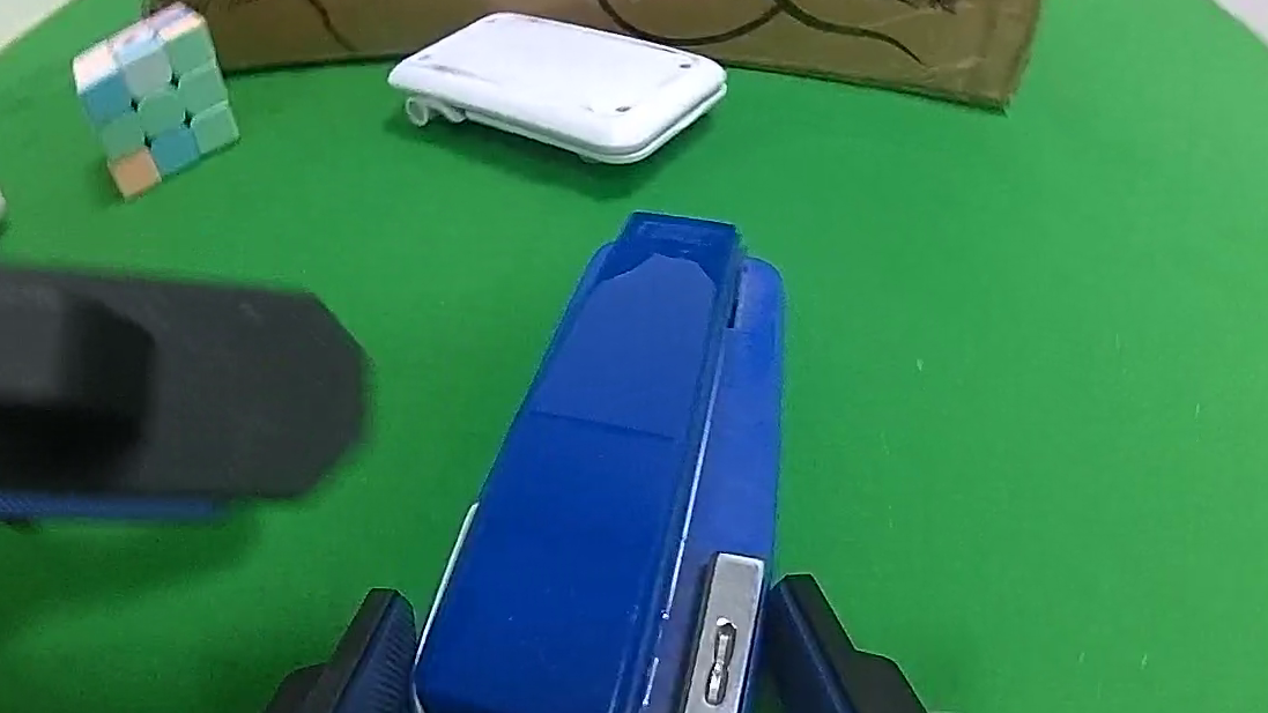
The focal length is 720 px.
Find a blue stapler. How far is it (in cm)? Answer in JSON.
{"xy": [584, 665], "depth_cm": 9.8}
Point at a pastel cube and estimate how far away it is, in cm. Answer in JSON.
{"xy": [172, 148], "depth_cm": 24.2}
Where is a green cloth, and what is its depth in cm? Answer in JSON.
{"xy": [1149, 408], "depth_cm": 15.3}
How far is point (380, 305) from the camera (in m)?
0.19
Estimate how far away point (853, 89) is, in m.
0.25
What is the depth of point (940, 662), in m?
0.12
